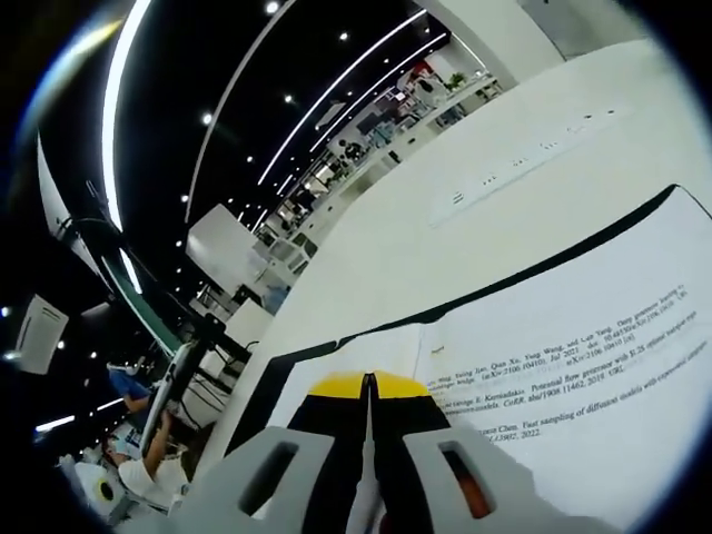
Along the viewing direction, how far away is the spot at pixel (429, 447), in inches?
2.1
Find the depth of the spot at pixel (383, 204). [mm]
509
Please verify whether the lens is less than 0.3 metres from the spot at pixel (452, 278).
yes
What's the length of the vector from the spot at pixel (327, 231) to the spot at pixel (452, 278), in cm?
258.3
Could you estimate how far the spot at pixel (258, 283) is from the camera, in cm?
396.3
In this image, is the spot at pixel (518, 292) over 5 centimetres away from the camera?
yes
